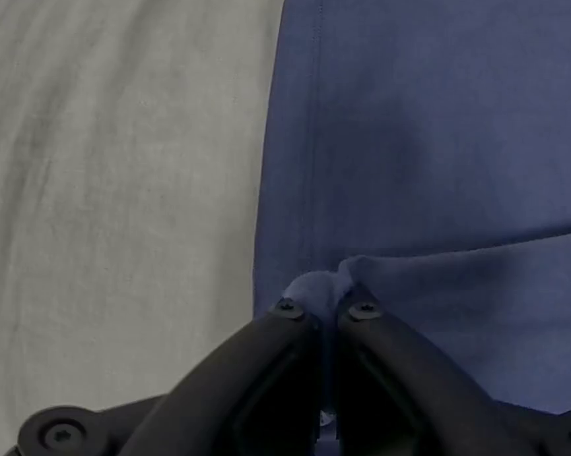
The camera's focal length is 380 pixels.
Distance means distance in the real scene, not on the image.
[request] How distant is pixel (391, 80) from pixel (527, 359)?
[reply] Best guess: 11.5 cm.
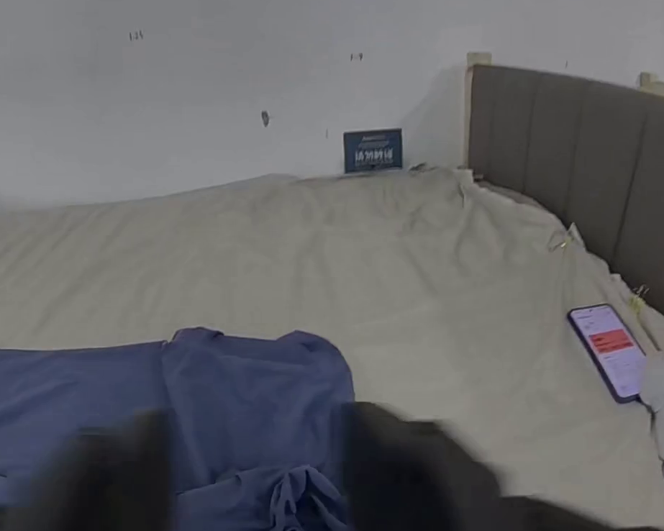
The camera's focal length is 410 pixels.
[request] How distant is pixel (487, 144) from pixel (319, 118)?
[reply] Best guess: 47.0 cm.
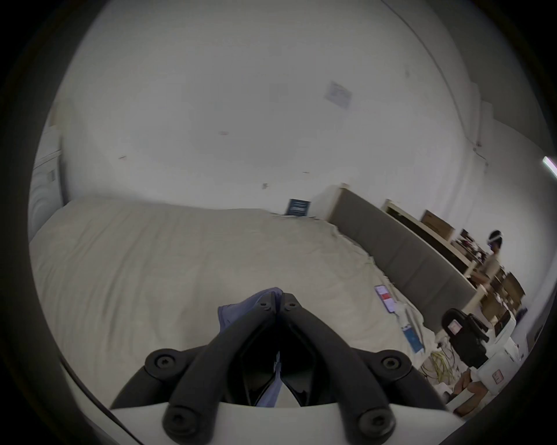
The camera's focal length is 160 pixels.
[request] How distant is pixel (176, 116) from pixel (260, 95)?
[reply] Best guess: 50.0 cm.
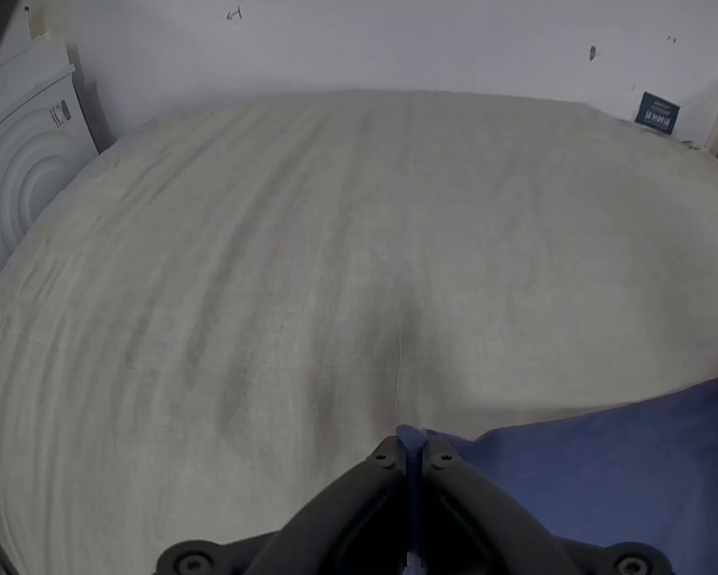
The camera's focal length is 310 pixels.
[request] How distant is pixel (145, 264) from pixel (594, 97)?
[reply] Best guess: 109.6 cm.
